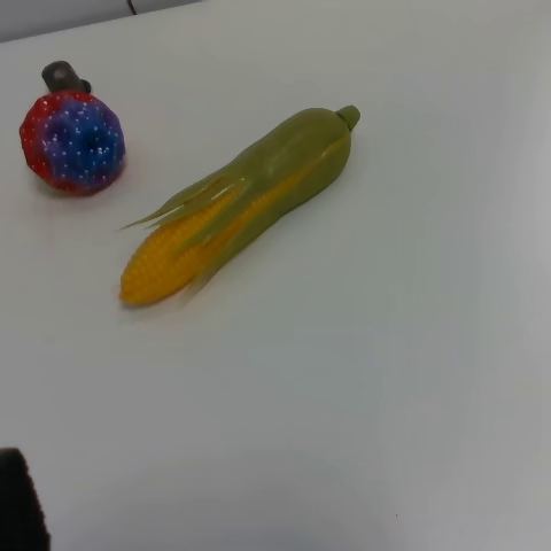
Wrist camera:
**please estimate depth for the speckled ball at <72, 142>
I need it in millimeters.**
approximately 444mm

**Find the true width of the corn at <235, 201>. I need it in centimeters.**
approximately 4.8cm

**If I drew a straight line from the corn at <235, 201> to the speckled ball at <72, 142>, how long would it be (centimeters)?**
approximately 11.7cm

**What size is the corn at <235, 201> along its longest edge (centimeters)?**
approximately 17.7cm

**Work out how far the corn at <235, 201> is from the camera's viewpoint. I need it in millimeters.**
approximately 418mm

